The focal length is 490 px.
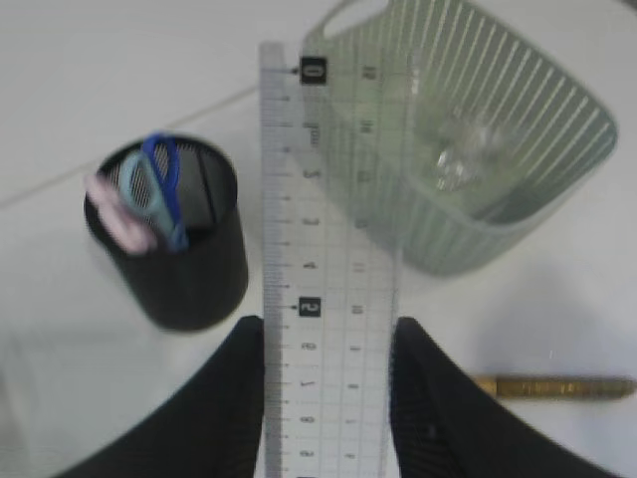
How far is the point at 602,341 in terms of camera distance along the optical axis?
0.345 meters

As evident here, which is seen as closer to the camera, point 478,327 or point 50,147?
point 478,327

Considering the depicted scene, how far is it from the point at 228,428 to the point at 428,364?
38 millimetres

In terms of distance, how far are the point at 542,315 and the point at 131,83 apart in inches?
15.98

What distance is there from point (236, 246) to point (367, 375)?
19.3 cm

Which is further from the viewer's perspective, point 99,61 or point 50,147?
point 99,61

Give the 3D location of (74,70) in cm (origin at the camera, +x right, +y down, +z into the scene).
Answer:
(-23.5, -14.5, 47.1)

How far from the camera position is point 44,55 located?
0.481 meters

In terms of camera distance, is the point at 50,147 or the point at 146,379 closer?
the point at 146,379

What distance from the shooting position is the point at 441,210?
0.947 ft

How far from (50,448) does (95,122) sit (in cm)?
26.6

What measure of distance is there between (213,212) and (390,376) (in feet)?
0.844

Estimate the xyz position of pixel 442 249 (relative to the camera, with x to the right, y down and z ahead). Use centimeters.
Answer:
(8.2, 1.8, 32.7)

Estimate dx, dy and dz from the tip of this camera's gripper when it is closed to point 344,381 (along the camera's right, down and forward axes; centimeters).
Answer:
(0.4, 0.8, 0.2)

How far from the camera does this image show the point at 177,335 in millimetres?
336

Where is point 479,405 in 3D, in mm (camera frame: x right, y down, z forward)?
(26, 30, 80)

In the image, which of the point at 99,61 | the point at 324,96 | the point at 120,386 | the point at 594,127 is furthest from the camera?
the point at 99,61

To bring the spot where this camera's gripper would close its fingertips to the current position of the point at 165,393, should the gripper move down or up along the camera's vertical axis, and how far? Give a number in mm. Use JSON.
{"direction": "down", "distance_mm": 79}

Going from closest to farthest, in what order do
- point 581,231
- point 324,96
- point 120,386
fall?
point 324,96, point 120,386, point 581,231

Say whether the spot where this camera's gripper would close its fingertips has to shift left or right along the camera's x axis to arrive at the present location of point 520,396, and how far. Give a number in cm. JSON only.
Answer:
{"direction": "right", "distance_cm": 12.7}

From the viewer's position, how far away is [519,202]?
398 mm

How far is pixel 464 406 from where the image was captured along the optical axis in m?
0.079

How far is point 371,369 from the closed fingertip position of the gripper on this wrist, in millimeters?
12

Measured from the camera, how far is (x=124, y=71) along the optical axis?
47.2 centimetres

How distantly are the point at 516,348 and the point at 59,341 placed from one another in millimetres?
310

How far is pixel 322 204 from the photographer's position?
0.352ft

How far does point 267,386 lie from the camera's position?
0.124 metres
